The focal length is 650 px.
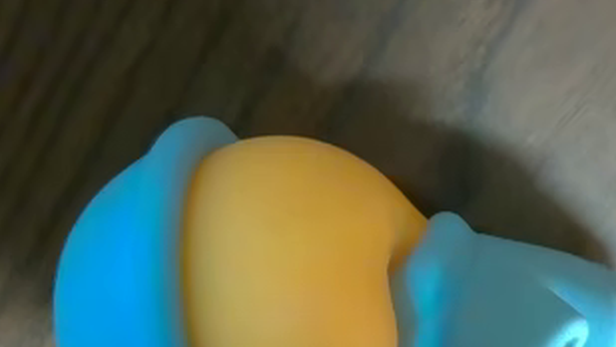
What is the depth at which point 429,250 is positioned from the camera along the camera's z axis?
0.305ft

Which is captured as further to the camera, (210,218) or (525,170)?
(525,170)

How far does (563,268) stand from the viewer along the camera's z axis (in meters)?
0.098

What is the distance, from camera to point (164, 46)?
0.106m

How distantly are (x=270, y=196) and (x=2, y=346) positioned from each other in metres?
0.063

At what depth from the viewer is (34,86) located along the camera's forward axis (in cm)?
10.8

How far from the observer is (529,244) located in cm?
11.2

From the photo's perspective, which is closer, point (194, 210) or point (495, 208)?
point (194, 210)

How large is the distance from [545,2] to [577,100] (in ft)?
0.056

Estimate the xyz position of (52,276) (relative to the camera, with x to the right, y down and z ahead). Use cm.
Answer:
(-4.4, 1.8, 11.4)

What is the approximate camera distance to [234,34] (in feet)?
0.347

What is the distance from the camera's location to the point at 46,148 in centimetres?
11.0

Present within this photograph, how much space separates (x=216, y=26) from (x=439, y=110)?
3.8 centimetres

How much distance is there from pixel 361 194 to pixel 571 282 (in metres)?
0.036

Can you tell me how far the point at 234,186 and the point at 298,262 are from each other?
0.014m

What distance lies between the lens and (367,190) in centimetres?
9.3

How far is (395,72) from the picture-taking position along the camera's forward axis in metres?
0.106

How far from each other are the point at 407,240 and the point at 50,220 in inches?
2.38

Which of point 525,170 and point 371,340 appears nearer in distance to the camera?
point 371,340

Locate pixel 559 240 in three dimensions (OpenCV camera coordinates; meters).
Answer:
(0.045, 0.012, 0.112)

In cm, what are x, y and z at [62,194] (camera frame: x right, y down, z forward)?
(-4.0, 0.4, 11.1)
